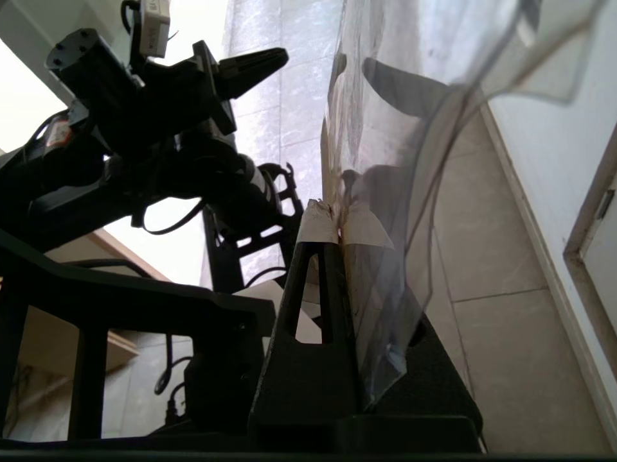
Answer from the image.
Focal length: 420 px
**Question:** Would you say the point at (x=519, y=423) is behind the point at (x=107, y=82), depth-wise, from the camera's view? Yes or no?
**Answer:** Yes

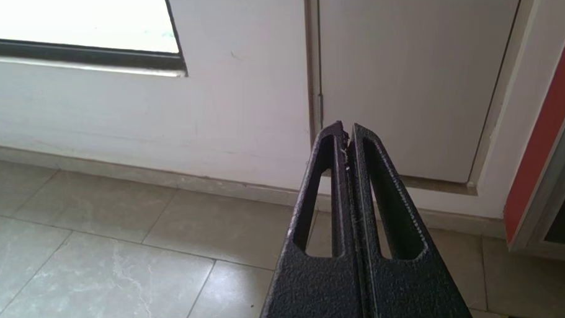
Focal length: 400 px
**Question:** Would you say the point at (x=99, y=289) is behind the point at (x=441, y=12), depth-wise, from the camera's view? Yes or no?
**Answer:** Yes

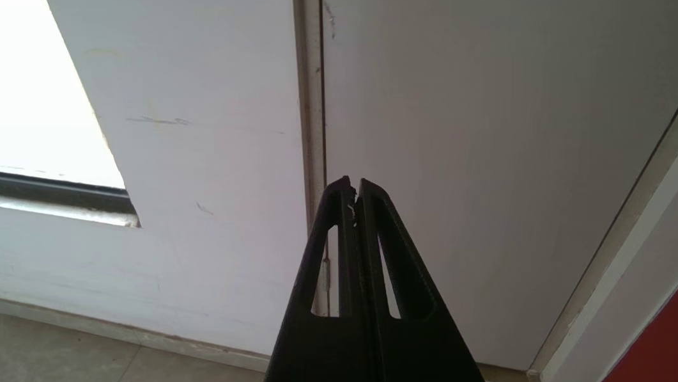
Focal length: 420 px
**Question:** Would you say the point at (x=643, y=295) is behind the point at (x=2, y=351), depth-wise, from the camera's view? Yes or no?
**Answer:** No

